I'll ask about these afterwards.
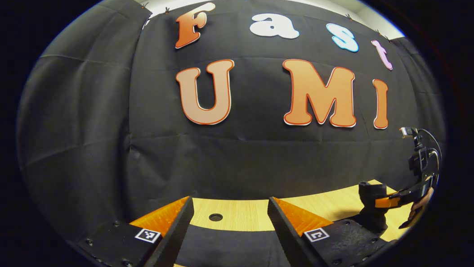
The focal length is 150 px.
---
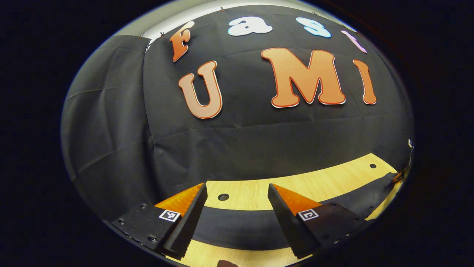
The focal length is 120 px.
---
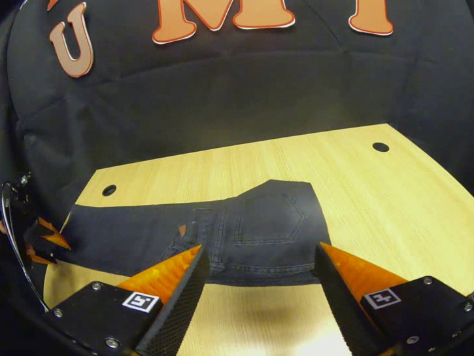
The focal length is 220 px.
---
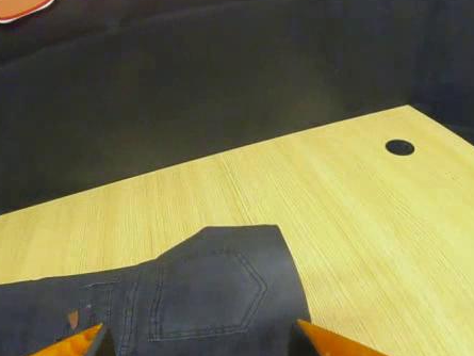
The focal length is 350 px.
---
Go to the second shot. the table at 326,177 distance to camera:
47.5 centimeters
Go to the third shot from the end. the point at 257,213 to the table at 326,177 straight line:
42.5 centimeters
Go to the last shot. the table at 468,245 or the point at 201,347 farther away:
the table at 468,245
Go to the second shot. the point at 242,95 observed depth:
54.3 centimeters
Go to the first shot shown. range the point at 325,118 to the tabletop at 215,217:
71.2 centimeters
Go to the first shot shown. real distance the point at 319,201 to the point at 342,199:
14.6 centimeters
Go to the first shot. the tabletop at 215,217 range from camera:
53.1 centimeters
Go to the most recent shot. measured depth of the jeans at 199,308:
33.2 centimeters
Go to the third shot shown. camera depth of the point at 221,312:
28.3 centimeters
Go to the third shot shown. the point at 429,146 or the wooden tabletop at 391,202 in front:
the wooden tabletop at 391,202
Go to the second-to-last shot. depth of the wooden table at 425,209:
33.2 centimeters
